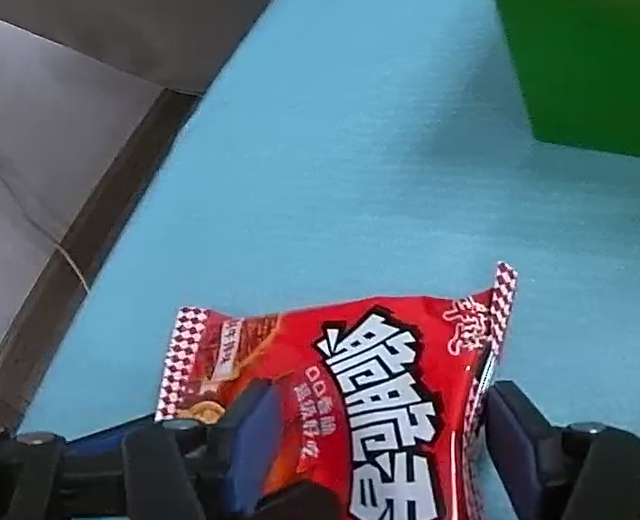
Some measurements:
Seen from the camera, which is farther off, the surface at (81, 189) or the surface at (558, 110)? Tell me briefly. The surface at (81, 189) is the more distant one.
Seen from the camera, which is farther off, the surface at (93, 359) or the surface at (635, 39)? Tell me briefly. The surface at (93, 359) is the more distant one.
Seen from the camera, which is farther off, the surface at (530, 163) or the surface at (53, 167)? Tell me briefly. The surface at (53, 167) is the more distant one.
